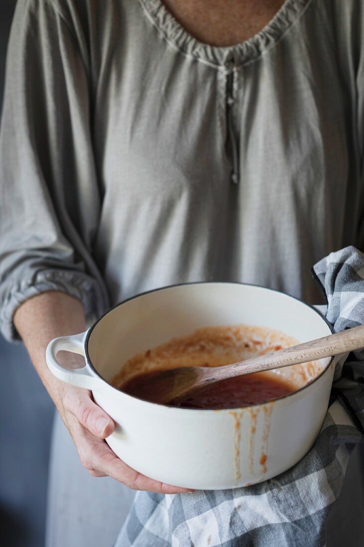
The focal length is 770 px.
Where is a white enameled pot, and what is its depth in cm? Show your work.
Position in the image: (192, 428)
Edges: (50, 343), (321, 422)
Size in pixels = √((321 − 50)² + (422 − 343)²) = 282 px
Physical size ≈ 26.0 cm
Distance = focal length × physical size ÷ size in pixels = 770 × 26.0 ÷ 282 = 71.0 cm
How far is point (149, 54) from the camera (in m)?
0.99
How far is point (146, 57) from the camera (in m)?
0.99
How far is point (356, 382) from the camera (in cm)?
78.5
